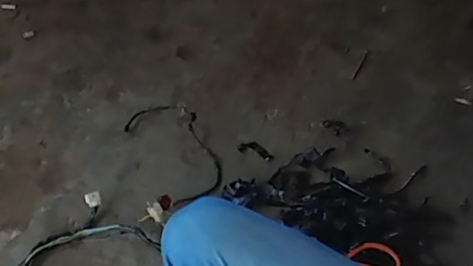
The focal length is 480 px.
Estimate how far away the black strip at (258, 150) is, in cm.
102.9
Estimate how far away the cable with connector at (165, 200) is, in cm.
97.7
